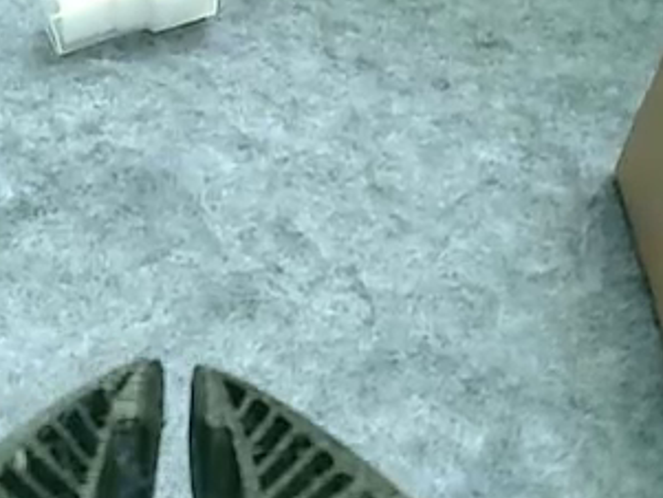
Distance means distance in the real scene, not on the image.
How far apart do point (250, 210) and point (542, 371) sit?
71mm

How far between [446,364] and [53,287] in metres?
0.083

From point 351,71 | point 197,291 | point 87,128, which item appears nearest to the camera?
point 197,291

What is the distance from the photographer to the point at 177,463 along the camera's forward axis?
0.187m

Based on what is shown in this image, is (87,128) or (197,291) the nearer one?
(197,291)

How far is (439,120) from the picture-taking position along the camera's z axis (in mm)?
243

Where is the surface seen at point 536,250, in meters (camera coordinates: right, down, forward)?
(0.045, 0.000, 0.225)

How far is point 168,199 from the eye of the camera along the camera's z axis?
0.221m

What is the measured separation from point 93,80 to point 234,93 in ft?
0.114

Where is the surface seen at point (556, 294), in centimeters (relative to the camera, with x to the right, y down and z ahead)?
(4.8, 0.9, 21.9)

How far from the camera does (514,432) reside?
0.199 m

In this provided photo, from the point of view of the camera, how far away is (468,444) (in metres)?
0.197

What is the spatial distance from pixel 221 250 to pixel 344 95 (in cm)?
5.5

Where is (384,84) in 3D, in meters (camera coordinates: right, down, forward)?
(0.013, -0.041, 0.248)

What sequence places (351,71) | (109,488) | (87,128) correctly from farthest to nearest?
(351,71) → (87,128) → (109,488)

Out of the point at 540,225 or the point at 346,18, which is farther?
the point at 346,18

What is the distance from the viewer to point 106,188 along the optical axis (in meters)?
0.221

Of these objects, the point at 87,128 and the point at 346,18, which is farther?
the point at 346,18

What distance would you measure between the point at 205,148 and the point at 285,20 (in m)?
0.048

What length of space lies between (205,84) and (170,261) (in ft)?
0.172

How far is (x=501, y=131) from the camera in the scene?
0.800ft

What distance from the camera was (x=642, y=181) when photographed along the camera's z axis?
223 millimetres

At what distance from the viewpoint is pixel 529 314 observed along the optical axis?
0.215m
